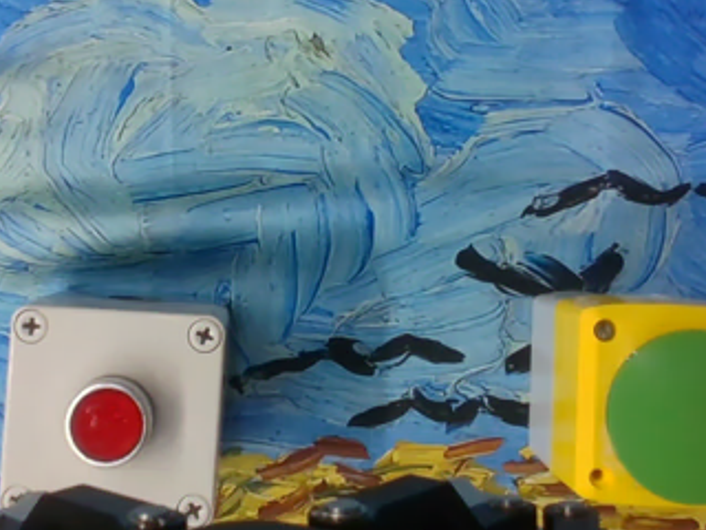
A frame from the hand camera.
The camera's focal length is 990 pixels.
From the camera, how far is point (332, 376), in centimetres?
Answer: Measured from the camera, point (332, 376) is 42.7 cm away.
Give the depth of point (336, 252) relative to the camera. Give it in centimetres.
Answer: The range from the camera to point (336, 252) is 42.3 cm.
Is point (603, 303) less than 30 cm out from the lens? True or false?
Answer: false
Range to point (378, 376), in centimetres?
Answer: Relative to the camera, point (378, 376) sits at a depth of 42.9 cm.
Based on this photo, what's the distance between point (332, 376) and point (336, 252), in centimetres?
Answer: A straight line from point (332, 376) to point (336, 252) would be 5.3 cm long.
